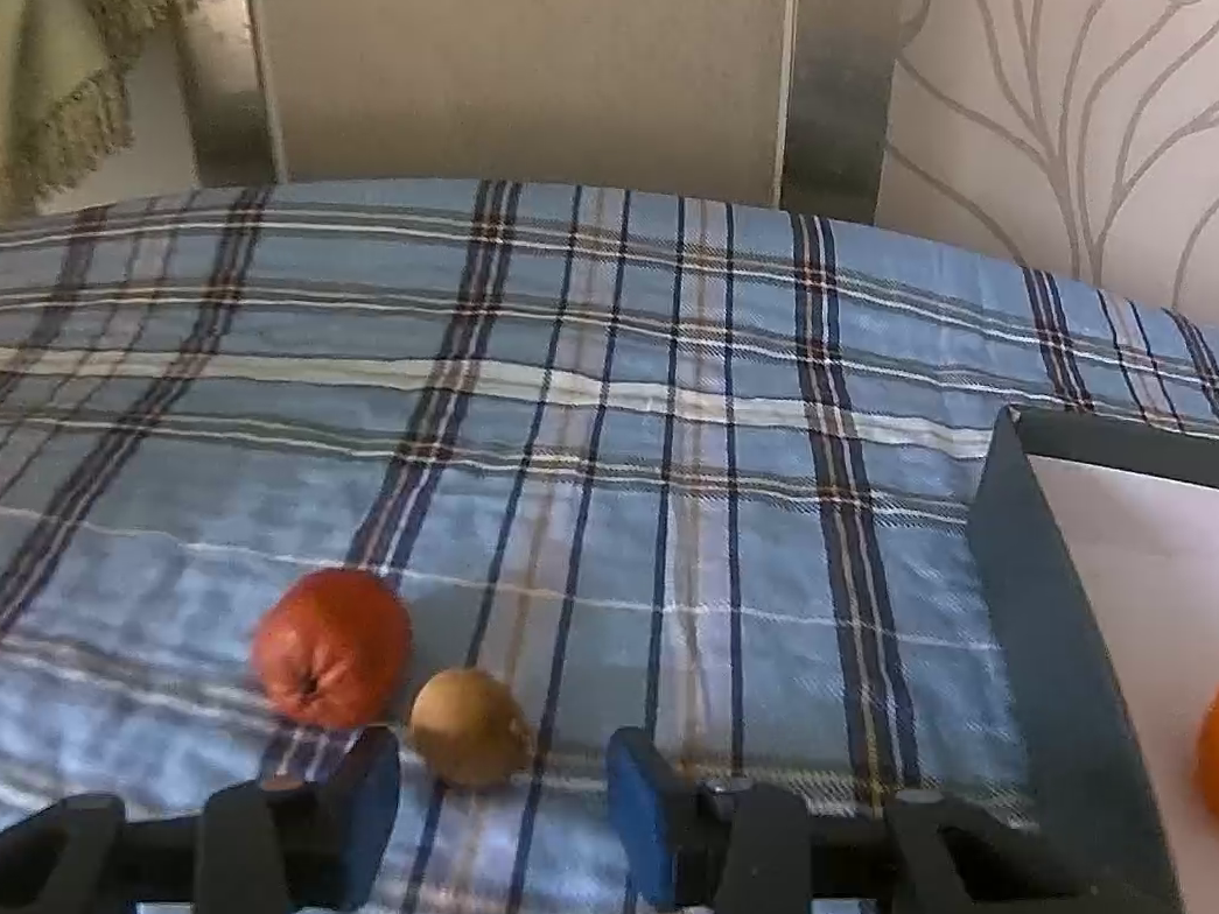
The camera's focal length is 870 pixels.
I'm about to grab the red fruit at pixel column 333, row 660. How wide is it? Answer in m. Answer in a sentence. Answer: To fit around the red fruit at pixel column 333, row 660, the fingers should spread 0.034m.
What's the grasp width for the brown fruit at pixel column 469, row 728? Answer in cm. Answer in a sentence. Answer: Edge to edge, the brown fruit at pixel column 469, row 728 spans 2.2cm.
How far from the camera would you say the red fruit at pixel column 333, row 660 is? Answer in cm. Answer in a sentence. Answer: The camera is separated from the red fruit at pixel column 333, row 660 by 17.4cm.
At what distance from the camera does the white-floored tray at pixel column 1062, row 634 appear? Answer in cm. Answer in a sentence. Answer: Measured from the camera, the white-floored tray at pixel column 1062, row 634 is 15.3cm away.
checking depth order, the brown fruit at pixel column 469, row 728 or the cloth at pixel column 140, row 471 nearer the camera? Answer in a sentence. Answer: Of the brown fruit at pixel column 469, row 728 and the cloth at pixel column 140, row 471, nearest the camera position is the brown fruit.
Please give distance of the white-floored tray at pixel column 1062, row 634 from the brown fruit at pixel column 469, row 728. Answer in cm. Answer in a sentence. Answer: Measured point to point, the white-floored tray at pixel column 1062, row 634 and the brown fruit at pixel column 469, row 728 are 12.5cm apart.
